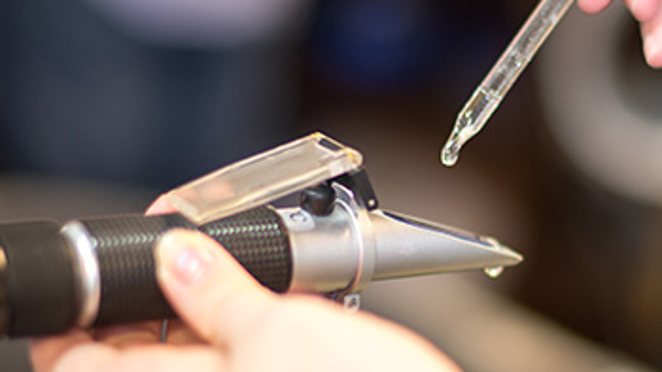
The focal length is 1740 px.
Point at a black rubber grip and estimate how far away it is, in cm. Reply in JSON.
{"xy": [139, 269], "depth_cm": 41.2}
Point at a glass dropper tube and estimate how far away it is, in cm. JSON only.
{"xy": [511, 63], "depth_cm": 48.4}
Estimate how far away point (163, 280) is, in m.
0.411
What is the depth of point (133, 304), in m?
0.414
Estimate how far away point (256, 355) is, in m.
0.389
